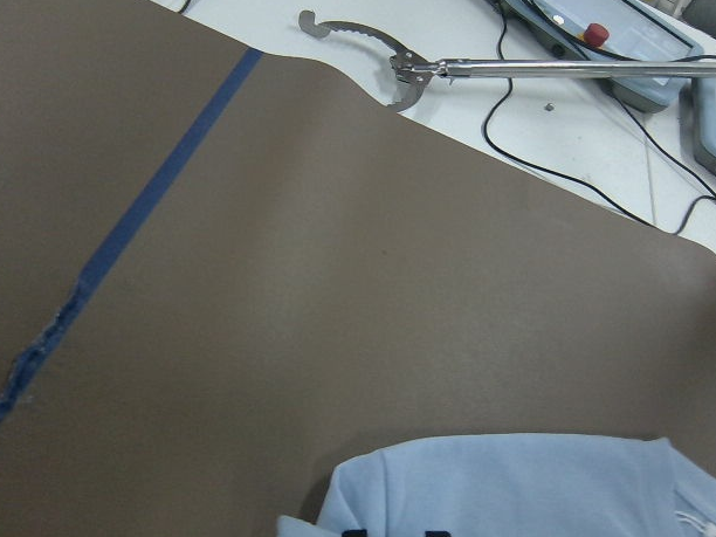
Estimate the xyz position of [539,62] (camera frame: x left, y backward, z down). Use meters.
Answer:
(-0.198, -0.594, -0.225)

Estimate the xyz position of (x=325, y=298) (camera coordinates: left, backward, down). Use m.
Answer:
(0.016, -0.269, 0.015)

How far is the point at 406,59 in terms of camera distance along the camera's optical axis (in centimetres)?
55.2

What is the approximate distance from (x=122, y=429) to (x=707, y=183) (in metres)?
0.690

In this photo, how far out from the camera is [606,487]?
26.1 centimetres

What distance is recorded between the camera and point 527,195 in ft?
1.185

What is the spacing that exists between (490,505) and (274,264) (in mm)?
149

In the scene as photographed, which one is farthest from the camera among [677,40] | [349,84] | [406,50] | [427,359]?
[677,40]

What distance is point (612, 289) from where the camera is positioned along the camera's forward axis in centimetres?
33.9

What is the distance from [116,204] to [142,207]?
0.011 metres

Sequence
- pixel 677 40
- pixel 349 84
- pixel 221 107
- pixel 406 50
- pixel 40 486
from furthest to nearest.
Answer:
pixel 677 40 > pixel 406 50 > pixel 349 84 > pixel 221 107 > pixel 40 486

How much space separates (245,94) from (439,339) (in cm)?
18.5

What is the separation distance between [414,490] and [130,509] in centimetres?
11.1

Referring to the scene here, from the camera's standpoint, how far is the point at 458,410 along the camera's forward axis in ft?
0.850

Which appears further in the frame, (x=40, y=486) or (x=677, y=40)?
(x=677, y=40)

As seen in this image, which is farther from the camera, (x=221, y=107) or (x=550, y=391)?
(x=221, y=107)

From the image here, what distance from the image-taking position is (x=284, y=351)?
24.7 centimetres

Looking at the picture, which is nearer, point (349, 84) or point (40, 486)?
point (40, 486)

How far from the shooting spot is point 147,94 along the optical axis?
0.304 metres

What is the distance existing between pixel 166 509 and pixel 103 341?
0.072m

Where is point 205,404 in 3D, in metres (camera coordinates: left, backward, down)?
(0.063, -0.223, 0.056)

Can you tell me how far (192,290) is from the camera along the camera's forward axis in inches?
9.78

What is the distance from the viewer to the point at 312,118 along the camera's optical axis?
0.335m
